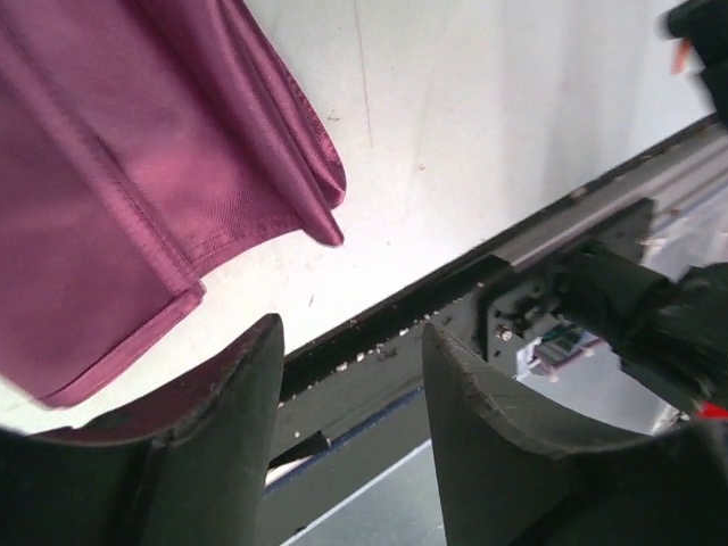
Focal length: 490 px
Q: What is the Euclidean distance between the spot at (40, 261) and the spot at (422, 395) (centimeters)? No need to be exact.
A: About 26 centimeters
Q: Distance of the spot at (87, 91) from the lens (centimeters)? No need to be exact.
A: About 16 centimeters
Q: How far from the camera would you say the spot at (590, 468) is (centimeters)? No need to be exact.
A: About 5 centimeters
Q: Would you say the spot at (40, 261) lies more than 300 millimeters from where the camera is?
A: No
